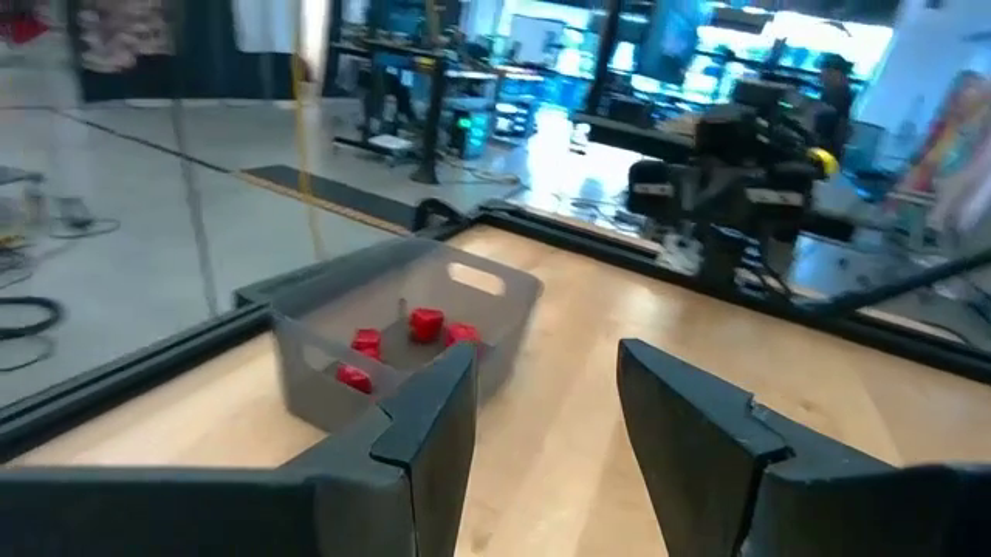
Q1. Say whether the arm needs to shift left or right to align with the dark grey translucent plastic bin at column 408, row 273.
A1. Left

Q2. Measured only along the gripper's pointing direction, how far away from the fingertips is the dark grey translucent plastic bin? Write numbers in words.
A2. Thirty-five centimetres

